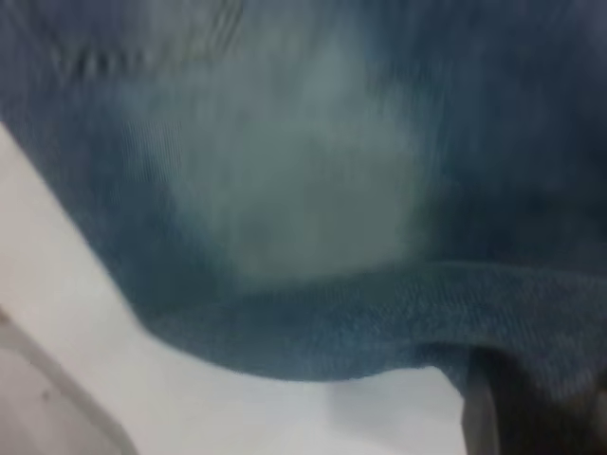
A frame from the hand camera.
the depth at point (393, 412)?
about 23.4 centimetres
Is the table located at (284, 417) less than 20 centimetres away from where the picture was taken? Write 1 for yes and 0 for no.
0
Along the camera's depth axis, how much farther is point (77, 440) than point (73, 336)?
about 35.2 centimetres
For the log: distance between the table located at (284, 417) and point (77, 440)?
about 44.9 centimetres
Say the depth of point (149, 358).
about 24.7 centimetres
